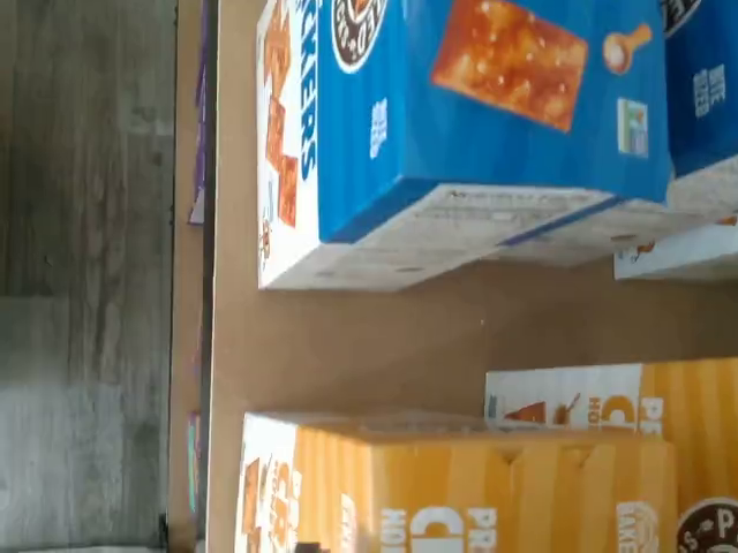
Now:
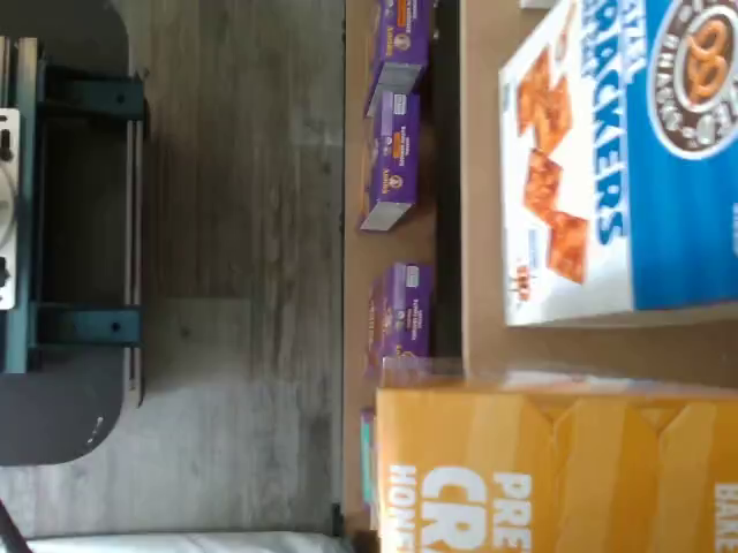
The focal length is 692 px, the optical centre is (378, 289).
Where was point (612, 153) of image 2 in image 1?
[310, 82]
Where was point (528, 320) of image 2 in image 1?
[269, 279]
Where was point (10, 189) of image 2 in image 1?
out of view
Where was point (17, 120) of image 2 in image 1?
out of view
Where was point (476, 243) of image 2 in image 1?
[229, 202]
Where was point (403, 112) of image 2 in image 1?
hidden
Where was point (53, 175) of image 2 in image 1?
out of view
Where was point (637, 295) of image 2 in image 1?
[320, 223]
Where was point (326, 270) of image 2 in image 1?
[156, 265]
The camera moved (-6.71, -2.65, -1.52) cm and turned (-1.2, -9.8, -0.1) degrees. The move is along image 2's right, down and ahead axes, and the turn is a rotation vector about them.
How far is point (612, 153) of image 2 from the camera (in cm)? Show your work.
In image 1: (310, 82)
Lens distortion: small
Without the rotation = (310, 82) rotated by (1.2, 9.8, 0.1) degrees = (429, 67)
Disparity in x = 429 − 612 = -183 px
Pixels from centre = 429 − 378 = 51 px
Depth = (focal length × move right − pixels from centre × move ahead) / disparity = (692 × (-6.71) − 51 × (-1.52)) / (-183) = (-4643.32 − (-77.52)) / (-183) = -4565.8 / (-183) = 24.9 cm
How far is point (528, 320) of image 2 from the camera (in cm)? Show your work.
In image 1: (269, 279)
Lens distortion: small
Without the rotation = (269, 279) rotated by (1.2, 9.8, 0.1) degrees = (388, 265)
Disparity in x = 388 − 528 = -140 px
Pixels from centre = 388 − 378 = 10 px
Depth = (focal length × move right − pixels from centre × move ahead) / disparity = (692 × (-6.71) − 10 × (-1.52)) / (-140) = (-4643.32 − (-15.2)) / (-140) = -4628.12 / (-140) = 33.1 cm
